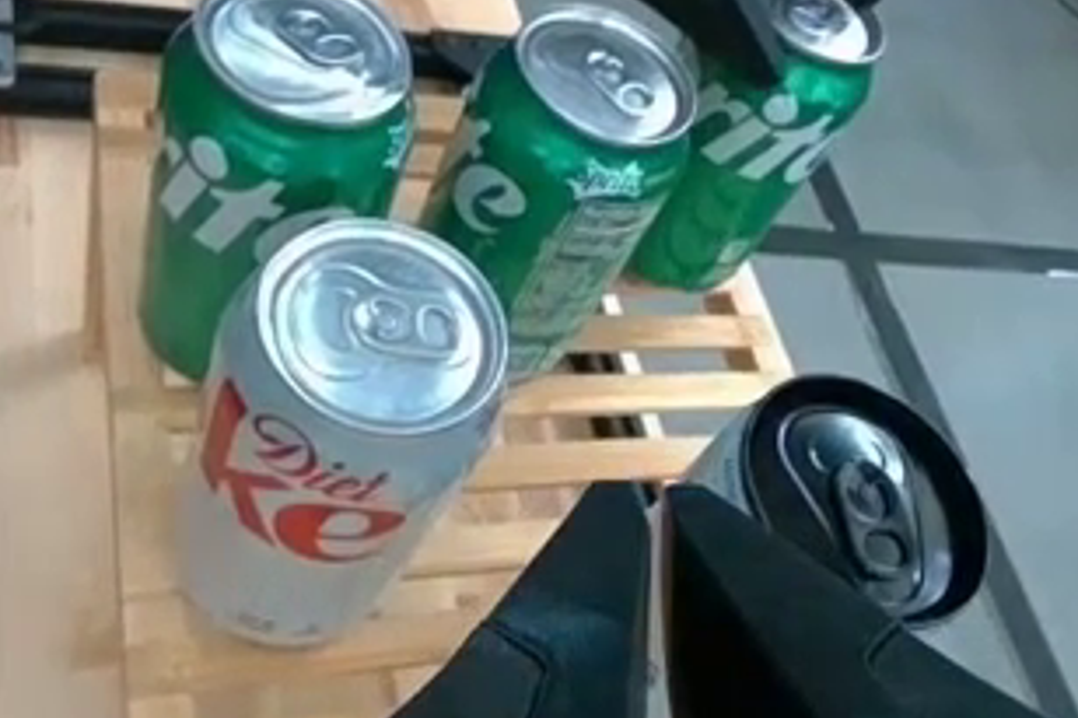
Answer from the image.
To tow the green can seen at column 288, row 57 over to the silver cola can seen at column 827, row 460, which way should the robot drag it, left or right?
right
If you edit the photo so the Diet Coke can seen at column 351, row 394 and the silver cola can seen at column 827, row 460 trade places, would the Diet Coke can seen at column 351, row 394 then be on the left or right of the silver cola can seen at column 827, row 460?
right
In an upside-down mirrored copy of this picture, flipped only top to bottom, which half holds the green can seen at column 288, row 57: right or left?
left
